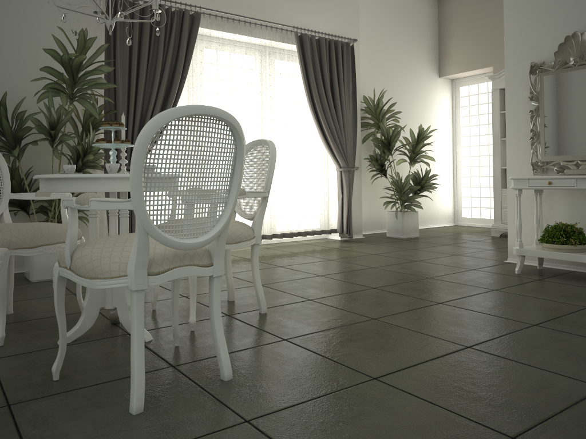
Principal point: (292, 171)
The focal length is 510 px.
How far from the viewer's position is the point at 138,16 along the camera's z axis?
16.1ft

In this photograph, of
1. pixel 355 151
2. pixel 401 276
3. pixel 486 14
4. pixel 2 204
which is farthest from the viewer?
pixel 486 14

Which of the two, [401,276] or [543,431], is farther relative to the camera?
[401,276]

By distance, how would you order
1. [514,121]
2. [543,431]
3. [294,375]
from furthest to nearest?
[514,121], [294,375], [543,431]

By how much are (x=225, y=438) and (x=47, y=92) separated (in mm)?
3553

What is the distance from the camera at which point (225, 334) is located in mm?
2608

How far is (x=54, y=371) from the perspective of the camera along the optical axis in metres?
2.00

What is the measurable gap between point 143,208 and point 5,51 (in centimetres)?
364

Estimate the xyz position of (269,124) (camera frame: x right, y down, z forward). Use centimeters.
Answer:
(-28, -56, 600)

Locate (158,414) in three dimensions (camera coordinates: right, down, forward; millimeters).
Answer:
(-456, 823, 1709)

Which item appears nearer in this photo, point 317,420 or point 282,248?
point 317,420

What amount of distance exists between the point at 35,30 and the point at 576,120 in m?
4.82

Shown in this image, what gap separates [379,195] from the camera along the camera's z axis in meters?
7.61

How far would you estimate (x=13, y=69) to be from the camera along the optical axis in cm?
451

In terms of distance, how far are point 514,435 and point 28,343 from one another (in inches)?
86.2

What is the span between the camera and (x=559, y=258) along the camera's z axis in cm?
391

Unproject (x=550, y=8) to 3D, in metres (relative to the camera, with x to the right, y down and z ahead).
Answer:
(2.28, -1.45, 4.48)

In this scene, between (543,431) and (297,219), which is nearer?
(543,431)

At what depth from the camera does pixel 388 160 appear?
23.7ft

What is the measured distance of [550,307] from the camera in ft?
10.1

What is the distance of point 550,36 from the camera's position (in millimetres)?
4471

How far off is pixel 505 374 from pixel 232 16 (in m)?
4.87

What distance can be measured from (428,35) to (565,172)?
183 inches
